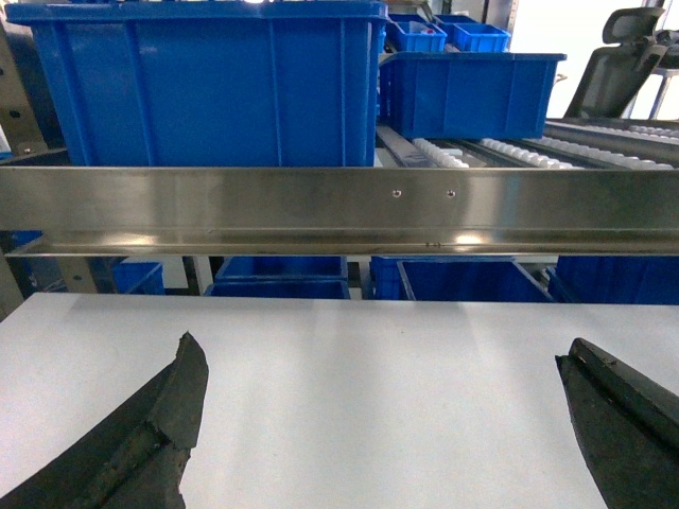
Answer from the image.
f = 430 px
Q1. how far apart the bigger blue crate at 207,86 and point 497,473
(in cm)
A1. 44.7 centimetres.

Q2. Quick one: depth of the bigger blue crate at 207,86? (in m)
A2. 0.424 metres.

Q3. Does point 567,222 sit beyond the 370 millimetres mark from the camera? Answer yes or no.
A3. Yes.

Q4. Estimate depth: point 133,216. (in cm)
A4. 47.0 centimetres.

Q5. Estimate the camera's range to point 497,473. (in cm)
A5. 35.9 centimetres.

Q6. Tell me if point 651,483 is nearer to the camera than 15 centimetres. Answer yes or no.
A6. Yes.

